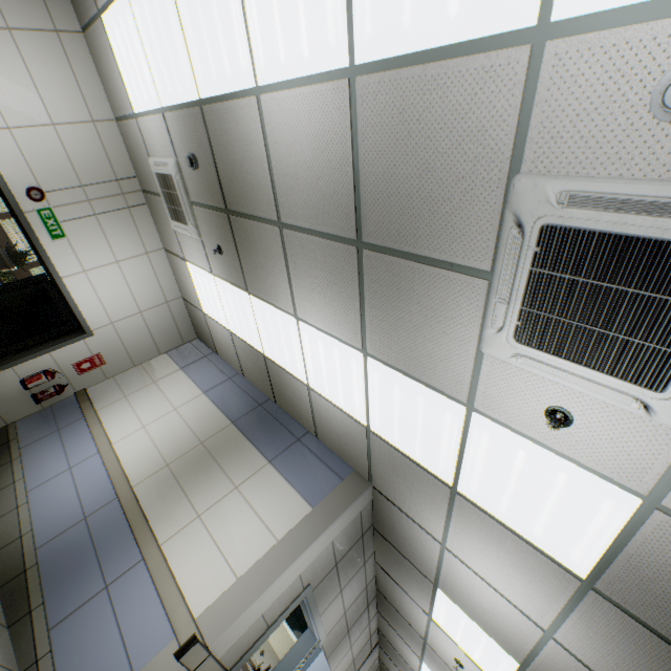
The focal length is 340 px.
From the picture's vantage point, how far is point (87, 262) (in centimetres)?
548

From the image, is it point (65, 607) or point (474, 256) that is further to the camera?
point (65, 607)

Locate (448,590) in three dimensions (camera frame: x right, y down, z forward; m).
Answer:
(1.29, 2.93, 3.85)

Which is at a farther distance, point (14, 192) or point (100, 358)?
point (100, 358)

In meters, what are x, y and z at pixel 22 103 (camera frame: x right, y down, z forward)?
(-4.10, -3.04, 4.40)

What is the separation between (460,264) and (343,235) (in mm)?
959

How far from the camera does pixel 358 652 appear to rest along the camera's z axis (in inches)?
257

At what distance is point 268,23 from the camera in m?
2.19

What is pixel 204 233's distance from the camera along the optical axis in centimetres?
446

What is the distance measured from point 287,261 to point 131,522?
11.6 ft

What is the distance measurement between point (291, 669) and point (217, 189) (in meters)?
6.18

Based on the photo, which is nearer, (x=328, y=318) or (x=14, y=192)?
(x=328, y=318)

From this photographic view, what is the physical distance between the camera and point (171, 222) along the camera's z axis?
5.08 meters

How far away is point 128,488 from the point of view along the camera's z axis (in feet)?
14.1

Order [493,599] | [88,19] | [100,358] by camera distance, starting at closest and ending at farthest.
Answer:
[493,599], [88,19], [100,358]

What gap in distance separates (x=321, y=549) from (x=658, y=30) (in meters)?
4.47

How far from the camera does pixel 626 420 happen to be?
1655 millimetres

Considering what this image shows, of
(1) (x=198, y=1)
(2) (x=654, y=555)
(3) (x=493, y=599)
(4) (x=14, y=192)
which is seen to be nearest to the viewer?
(2) (x=654, y=555)

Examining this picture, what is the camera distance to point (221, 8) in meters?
2.44

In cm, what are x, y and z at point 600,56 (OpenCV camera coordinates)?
(94, -99, 119)

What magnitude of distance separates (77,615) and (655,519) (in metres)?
4.76

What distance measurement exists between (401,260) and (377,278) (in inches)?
10.9

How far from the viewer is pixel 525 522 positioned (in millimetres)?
2465
